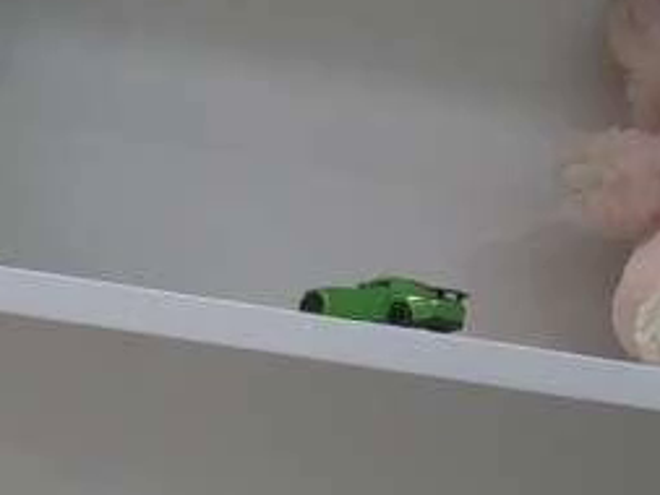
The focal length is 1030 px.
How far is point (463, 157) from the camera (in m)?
0.660
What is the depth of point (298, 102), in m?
0.652
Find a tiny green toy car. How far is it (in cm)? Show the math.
Location: (405, 303)
Opposite edges: (316, 289), (465, 311)
Apparent size = √((465 − 316)² + (311 − 289)²) = 151 px
True size ≈ 7.2 cm
Distance from the camera = focal length × true size ÷ apparent size = 1030 × 7.2 ÷ 151 = 49.1 cm
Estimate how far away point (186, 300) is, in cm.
41.2
